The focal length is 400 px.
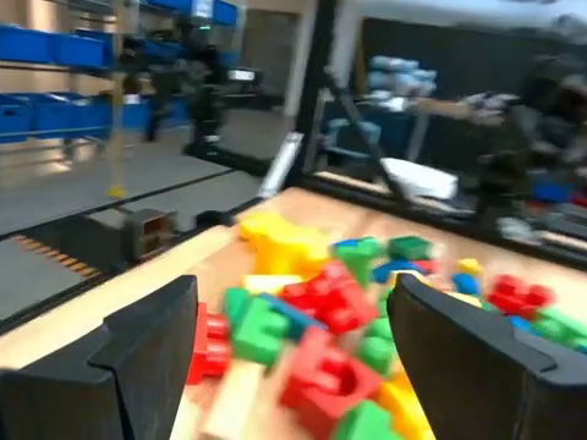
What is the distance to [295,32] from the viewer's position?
4.42 metres

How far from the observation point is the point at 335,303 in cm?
36.1

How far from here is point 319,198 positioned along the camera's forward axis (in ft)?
2.56

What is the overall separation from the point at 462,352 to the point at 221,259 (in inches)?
16.63

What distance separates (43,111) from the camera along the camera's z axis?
2868 mm

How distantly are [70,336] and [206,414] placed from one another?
5.37 inches

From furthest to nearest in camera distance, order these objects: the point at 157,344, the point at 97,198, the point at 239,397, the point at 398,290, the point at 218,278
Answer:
the point at 97,198
the point at 218,278
the point at 239,397
the point at 398,290
the point at 157,344

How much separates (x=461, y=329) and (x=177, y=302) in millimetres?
57

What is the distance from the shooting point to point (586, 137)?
0.52 meters

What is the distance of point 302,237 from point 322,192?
0.40 m

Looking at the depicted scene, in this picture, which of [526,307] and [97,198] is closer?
[526,307]

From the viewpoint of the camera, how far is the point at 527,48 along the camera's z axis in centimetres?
376.9

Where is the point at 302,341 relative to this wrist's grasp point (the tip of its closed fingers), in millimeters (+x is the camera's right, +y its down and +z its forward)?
(7, 87, 238)

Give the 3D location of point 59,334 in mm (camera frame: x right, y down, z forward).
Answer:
(-195, 95, 310)

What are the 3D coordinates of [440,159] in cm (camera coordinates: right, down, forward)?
(110.2, -45.7, 309.7)

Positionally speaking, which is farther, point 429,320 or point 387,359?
point 387,359

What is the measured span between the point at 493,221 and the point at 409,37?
3965mm

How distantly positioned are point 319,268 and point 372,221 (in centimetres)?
32.1

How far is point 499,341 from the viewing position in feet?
0.24

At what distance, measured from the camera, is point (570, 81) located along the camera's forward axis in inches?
21.15

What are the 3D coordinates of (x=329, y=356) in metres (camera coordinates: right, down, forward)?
(0.027, 0.106, 0.310)

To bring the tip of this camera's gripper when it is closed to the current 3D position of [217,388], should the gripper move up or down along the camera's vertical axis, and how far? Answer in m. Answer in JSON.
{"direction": "down", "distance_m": 0.108}

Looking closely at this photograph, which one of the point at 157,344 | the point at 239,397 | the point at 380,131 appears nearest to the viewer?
the point at 157,344

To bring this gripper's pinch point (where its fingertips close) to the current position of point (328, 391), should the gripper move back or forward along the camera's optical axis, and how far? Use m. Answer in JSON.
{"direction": "forward", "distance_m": 0.177}

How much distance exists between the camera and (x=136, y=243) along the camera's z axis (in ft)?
1.38

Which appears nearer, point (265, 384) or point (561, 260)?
point (265, 384)

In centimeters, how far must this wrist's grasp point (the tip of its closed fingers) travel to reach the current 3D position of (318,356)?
21.6
